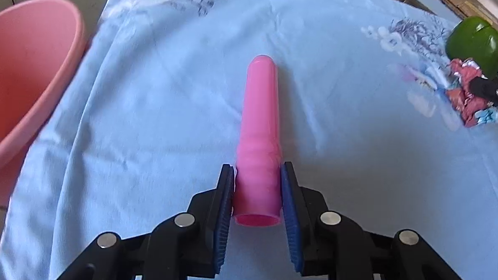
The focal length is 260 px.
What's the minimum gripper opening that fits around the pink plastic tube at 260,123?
Looks like 2 cm.
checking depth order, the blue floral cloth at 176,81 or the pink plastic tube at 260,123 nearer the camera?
The pink plastic tube is the nearer one.
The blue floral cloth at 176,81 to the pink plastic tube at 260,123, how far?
Somewhere around 7 cm.
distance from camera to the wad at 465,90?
Looks like 20 cm.
